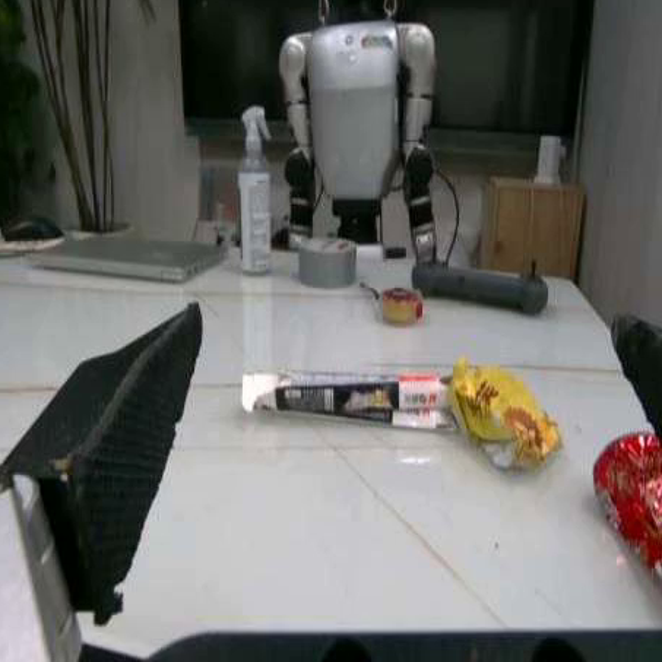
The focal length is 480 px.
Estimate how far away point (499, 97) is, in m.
2.24
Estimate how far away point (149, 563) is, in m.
0.31
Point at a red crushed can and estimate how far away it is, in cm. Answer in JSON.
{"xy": [637, 485], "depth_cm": 33.1}
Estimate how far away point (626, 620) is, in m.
0.28
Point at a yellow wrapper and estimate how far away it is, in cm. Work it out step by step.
Pixel: (500, 412)
Edges: (472, 436), (527, 387)
Apparent span = √((527 - 472)² + (436 - 387)²) = 74 px
Physical span ≈ 6.2 cm
Depth = focal length × physical span / apparent span = 480 × 6.2 / 74 = 40.2 cm
